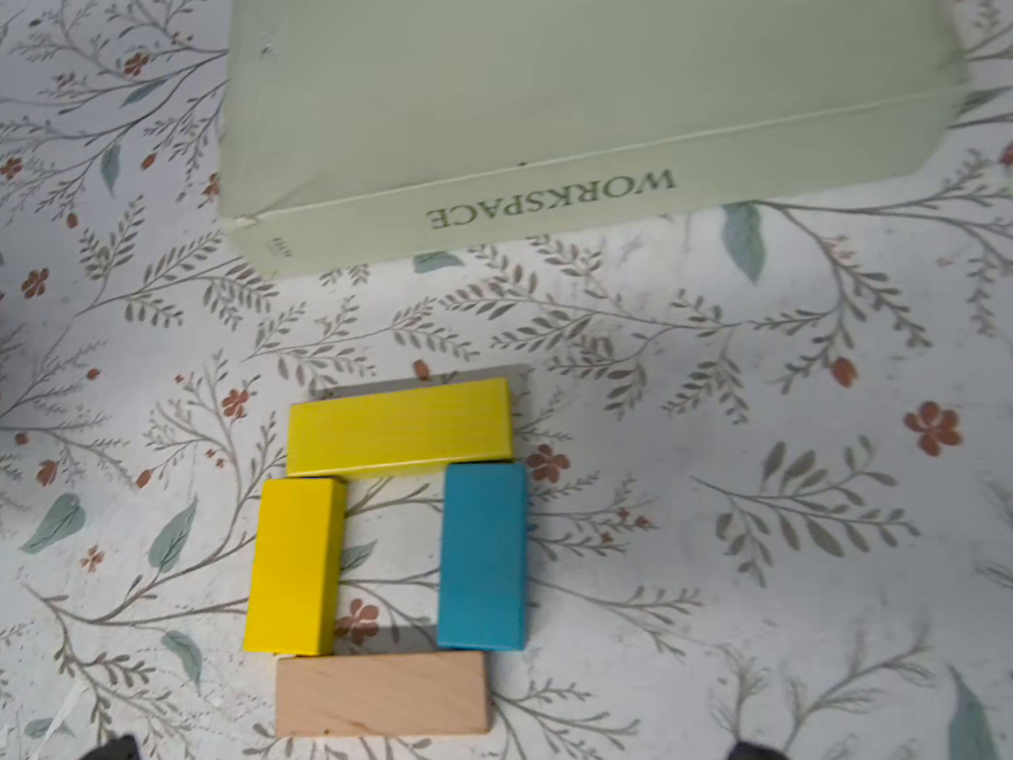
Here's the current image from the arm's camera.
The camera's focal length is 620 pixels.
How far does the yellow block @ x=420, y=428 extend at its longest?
8.9 centimeters
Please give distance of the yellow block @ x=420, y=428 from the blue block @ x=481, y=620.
7.0 centimeters
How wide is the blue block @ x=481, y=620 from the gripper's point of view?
3.0 centimeters
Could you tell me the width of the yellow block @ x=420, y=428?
3.1 centimeters
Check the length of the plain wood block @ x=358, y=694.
7.5 centimeters
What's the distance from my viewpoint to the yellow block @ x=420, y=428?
23.8 centimeters
